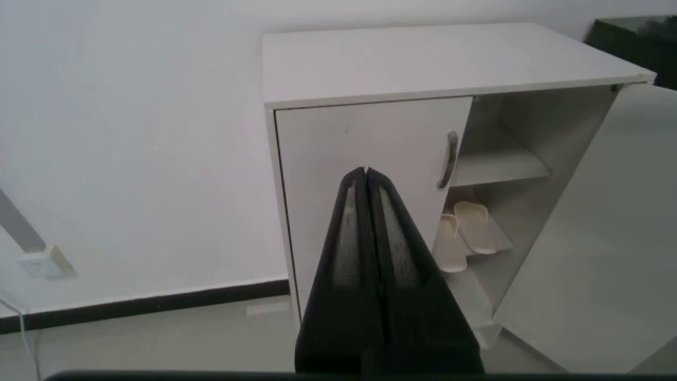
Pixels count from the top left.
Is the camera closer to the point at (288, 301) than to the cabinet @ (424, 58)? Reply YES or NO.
NO

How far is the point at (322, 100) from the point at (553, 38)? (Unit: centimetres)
46.4 cm

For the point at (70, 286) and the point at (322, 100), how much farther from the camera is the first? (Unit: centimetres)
51.1 cm

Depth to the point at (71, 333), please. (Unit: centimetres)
96.7 cm

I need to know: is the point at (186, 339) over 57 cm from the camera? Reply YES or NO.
YES

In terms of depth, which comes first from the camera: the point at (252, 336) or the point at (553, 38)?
the point at (553, 38)

